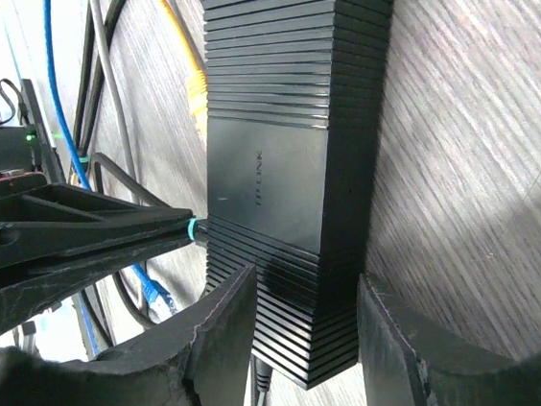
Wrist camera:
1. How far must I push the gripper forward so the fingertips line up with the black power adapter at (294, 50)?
4.4 cm or so.
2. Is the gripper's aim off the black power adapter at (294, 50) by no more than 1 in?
no
